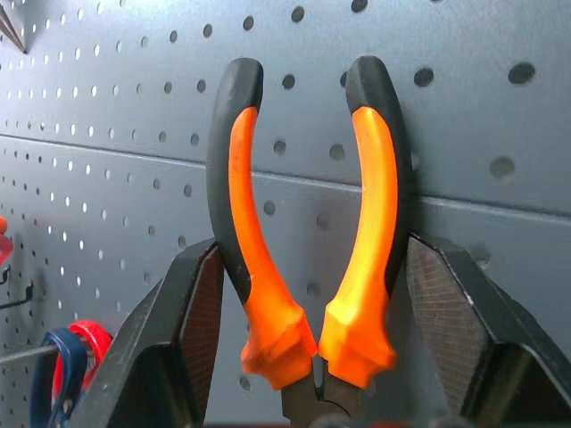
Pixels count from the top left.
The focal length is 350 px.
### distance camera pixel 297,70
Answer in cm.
It's roughly 12.9 centimetres from the lens.

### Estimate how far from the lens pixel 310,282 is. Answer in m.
The camera is 0.125 metres from pixel 310,282.

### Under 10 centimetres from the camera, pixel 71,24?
No

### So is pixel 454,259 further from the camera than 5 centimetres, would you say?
Yes

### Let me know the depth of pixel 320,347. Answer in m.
Approximately 0.089 metres.

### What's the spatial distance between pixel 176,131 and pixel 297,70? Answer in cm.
It comes to 7.0 centimetres.

